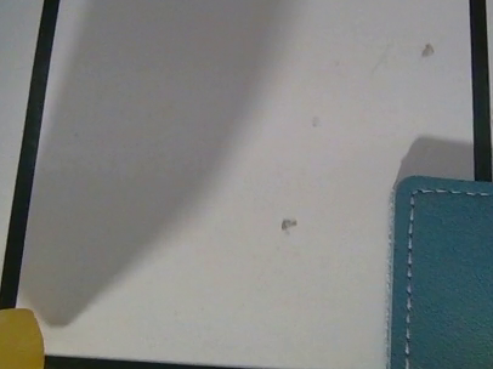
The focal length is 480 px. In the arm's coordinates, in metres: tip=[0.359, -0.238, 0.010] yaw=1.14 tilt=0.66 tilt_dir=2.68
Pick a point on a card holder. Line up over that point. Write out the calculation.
Card holder: at (454, 291)
Where the gripper would land: (276, 331)
Offset right in the image ≈ 0.036 m
Offset up in the image ≈ 0.008 m
Image right, in the arm's axes = (cos(yaw), sin(yaw)) = (cos(1.14), sin(1.14)) = (0.418, 0.909)
Image up, in the arm's axes = (-sin(yaw), cos(yaw)) = (-0.909, 0.418)
Move = offset right · image right + offset up · image up = 0.036 · (0.418, 0.909) + 0.008 · (-0.909, 0.418) = (0.008, 0.036) m
Target = tip + move = (0.359, -0.238) + (0.008, 0.036) = (0.367, -0.202) m
Distance to move = √(0.008² + 0.036²) = 0.037 m
Lined up already (within 0.02 m)? 0.037 ≥ 0.02, so no
